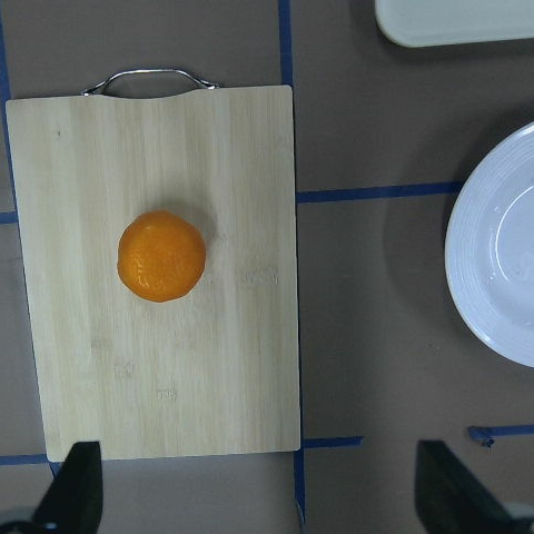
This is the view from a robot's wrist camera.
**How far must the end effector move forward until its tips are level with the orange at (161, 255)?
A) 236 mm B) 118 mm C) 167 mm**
A)

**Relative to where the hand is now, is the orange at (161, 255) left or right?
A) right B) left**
B)

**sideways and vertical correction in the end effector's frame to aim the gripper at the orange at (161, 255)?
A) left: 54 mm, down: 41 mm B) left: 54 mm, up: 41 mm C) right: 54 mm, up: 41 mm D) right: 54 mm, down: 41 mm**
B)

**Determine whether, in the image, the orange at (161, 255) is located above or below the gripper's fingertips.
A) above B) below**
A)

